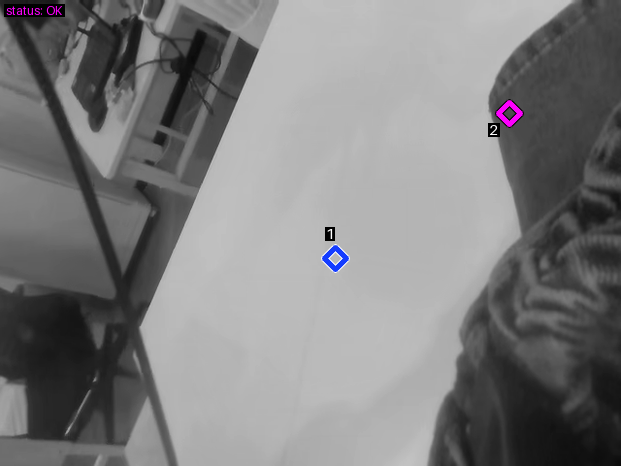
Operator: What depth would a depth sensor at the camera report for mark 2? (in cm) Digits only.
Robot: 39.8
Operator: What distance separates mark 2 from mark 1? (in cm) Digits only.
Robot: 19.7
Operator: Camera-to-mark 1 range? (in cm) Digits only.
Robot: 52.6
